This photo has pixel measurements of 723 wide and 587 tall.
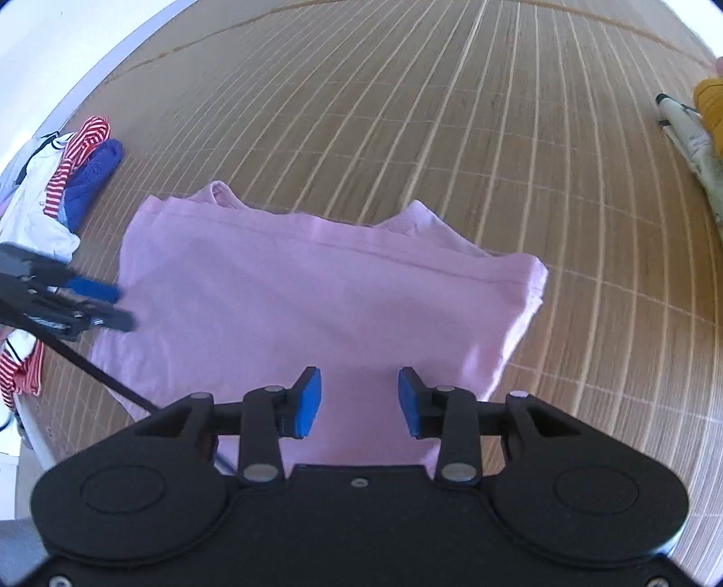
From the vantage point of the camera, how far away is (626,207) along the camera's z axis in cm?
17.4

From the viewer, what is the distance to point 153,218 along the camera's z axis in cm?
29.2

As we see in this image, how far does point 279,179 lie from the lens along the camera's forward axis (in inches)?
10.46

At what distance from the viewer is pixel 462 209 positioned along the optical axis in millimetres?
207

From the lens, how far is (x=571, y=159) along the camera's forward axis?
0.656ft

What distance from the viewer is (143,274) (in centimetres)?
27.3

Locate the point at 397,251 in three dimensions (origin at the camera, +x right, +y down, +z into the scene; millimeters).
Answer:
(26, -31, 200)

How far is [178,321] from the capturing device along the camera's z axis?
0.797 feet

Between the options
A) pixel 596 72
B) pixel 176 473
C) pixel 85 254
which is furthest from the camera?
pixel 85 254

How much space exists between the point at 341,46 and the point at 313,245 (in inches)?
12.69

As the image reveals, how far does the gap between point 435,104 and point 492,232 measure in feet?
0.478

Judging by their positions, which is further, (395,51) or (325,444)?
(395,51)

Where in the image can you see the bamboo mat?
(497, 136)

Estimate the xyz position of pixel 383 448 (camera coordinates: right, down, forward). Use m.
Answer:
(0.015, 0.072, 0.155)

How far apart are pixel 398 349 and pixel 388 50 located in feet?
1.148

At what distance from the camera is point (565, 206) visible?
7.39 inches

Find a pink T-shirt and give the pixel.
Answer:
(326, 298)

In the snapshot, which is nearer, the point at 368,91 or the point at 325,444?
the point at 325,444

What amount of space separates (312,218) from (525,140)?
0.178 m
